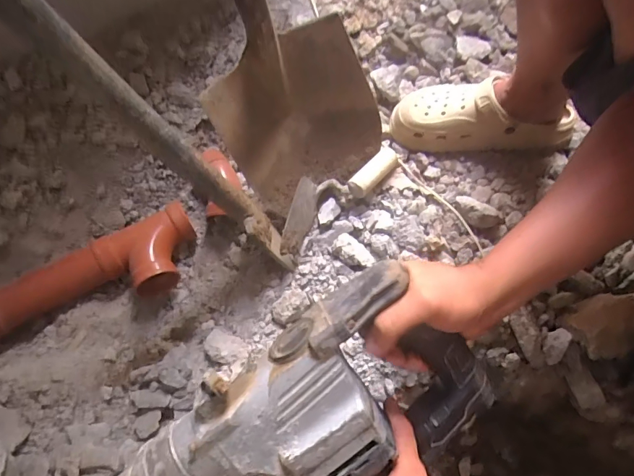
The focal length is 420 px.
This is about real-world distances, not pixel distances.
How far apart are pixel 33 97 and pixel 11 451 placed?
515 millimetres

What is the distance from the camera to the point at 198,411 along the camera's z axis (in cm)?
32.6

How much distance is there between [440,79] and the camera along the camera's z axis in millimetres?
777

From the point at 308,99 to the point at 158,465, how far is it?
0.476 metres

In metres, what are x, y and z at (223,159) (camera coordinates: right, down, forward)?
(-0.154, -0.129, 0.690)

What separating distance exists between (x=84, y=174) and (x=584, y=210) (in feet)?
2.256

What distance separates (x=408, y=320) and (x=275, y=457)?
0.493 ft

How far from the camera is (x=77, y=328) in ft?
1.940

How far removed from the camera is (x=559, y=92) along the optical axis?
0.592 m

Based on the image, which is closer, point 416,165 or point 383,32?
point 416,165

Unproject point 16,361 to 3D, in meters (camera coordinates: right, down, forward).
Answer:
(-0.400, 0.164, 0.568)

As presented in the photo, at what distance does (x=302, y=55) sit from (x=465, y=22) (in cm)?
45.5

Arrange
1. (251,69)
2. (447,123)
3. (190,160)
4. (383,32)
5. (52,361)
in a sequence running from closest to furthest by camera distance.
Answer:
1. (190,160)
2. (251,69)
3. (52,361)
4. (447,123)
5. (383,32)

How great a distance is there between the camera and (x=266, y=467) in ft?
1.083

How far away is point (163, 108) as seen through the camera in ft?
2.309

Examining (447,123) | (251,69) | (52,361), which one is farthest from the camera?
(447,123)

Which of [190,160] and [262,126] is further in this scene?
[262,126]

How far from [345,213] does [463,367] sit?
0.327 meters

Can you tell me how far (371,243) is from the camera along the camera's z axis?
1.991ft

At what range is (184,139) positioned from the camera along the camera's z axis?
2.340 feet

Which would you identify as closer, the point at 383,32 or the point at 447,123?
the point at 447,123

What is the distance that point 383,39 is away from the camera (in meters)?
0.789

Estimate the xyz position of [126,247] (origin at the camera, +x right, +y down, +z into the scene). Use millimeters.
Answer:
(-277, 14, 619)
